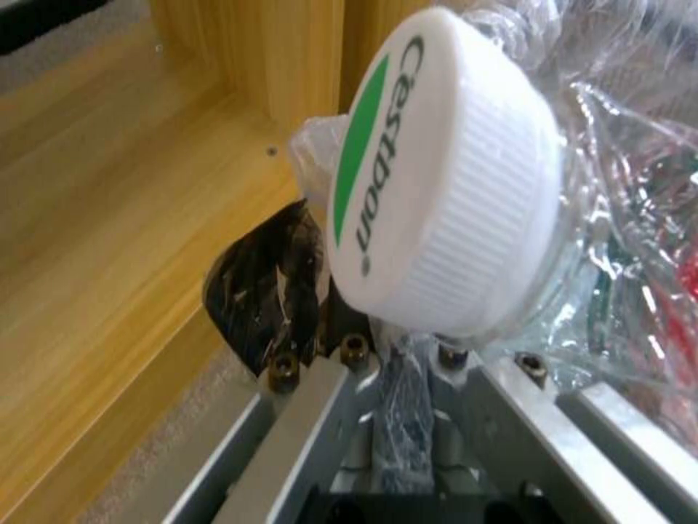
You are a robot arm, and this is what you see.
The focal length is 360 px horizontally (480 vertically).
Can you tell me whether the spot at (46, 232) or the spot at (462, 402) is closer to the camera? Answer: spot at (462, 402)
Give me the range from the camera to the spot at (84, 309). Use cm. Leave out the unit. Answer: 36.3
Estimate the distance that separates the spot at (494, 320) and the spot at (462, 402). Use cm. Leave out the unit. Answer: 2.0
